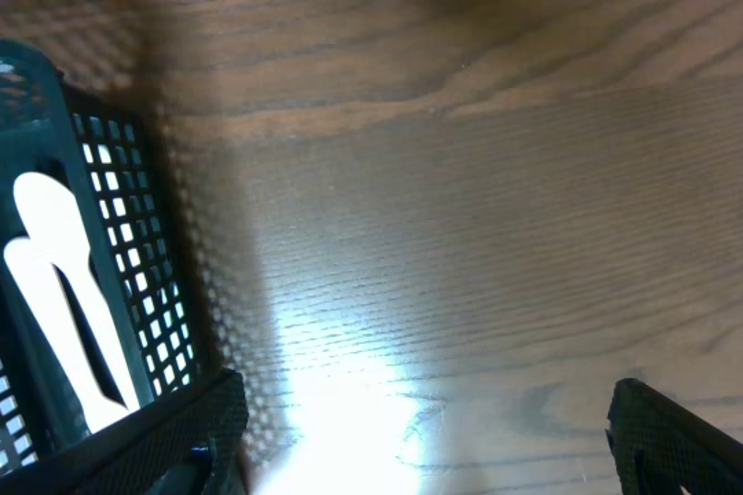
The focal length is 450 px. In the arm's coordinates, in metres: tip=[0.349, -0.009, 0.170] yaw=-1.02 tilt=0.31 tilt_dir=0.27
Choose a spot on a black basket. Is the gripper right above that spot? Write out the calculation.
Black basket: at (62, 136)
Going straight down, the gripper lands at: (399, 263)
Gap right in the picture: about -0.133 m
Gap up in the picture: about 0.066 m
Picture right, in the arm's axes = (cos(yaw), sin(yaw)) = (cos(-1.02), sin(-1.02)) = (0.523, -0.852)
Picture up, in the arm's axes = (-sin(yaw), cos(yaw)) = (0.852, 0.523)
Move = gap right * picture right + gap up * picture up = -0.133 * (0.523, -0.852) + 0.066 * (0.852, 0.523) = (-0.013, 0.148) m
Goal = tip + move = (0.349, -0.009) + (-0.013, 0.148) = (0.336, 0.139) m
Distance to move = sqrt((-0.013)^2 + 0.148^2) = 0.149 m
Lined up (within 0.02 m)? 0.149 >= 0.02, so no
